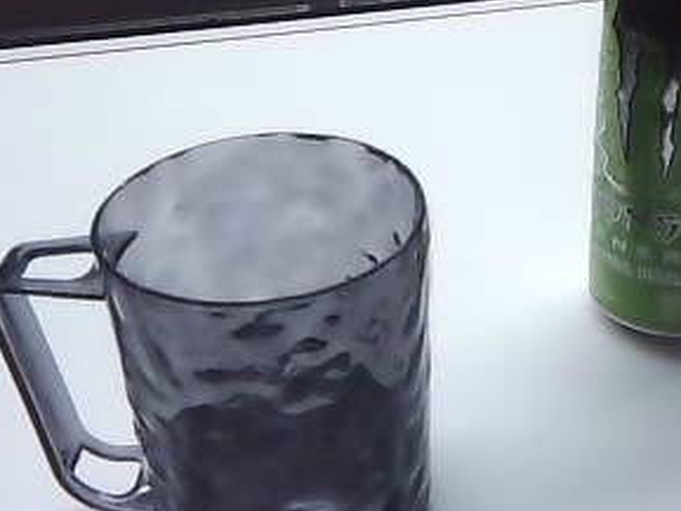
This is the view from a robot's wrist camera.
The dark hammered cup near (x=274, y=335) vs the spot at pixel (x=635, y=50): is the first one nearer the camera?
Yes.

